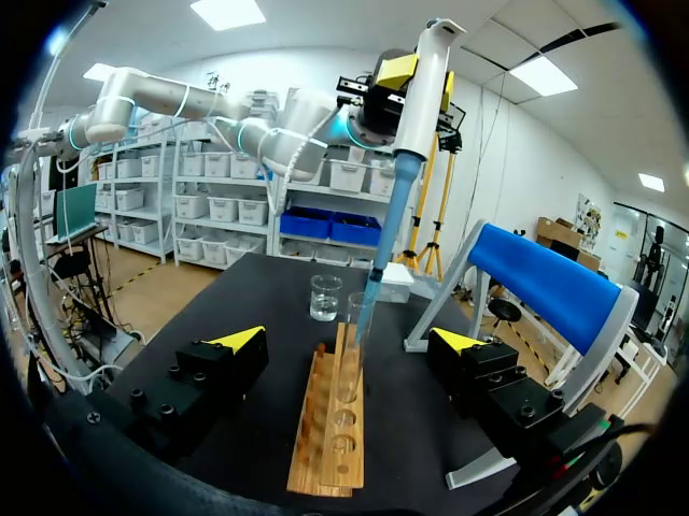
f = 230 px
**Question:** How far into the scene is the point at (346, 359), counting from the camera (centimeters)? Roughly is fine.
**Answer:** 18 cm

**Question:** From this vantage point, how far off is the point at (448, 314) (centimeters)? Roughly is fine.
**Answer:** 55 cm

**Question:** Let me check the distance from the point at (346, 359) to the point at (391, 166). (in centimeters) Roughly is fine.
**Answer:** 166 cm

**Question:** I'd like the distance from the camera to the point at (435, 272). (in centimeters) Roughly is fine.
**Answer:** 251 cm

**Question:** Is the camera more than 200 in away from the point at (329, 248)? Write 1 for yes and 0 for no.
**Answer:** 0

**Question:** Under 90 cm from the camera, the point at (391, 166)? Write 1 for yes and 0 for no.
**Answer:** 0

